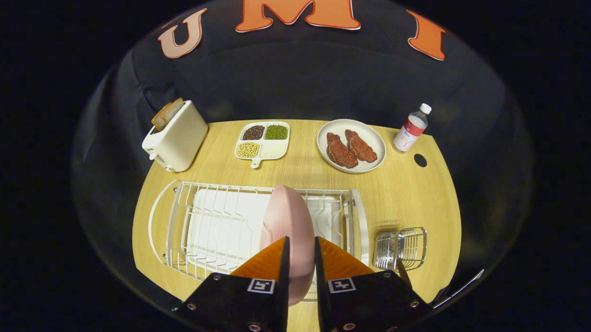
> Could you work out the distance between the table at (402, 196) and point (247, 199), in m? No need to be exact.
Somewhere around 0.37 meters.
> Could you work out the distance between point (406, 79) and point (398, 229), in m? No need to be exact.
Somewhere around 0.49 meters.
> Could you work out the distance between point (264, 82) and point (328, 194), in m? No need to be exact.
Somewhere around 0.44 meters.
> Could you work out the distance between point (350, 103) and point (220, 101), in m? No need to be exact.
Somewhere around 0.49 meters.
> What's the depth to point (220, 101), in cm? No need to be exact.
Point (220, 101) sits about 54 centimeters away.
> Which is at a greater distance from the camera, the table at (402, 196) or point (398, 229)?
The table at (402, 196), I'd say.
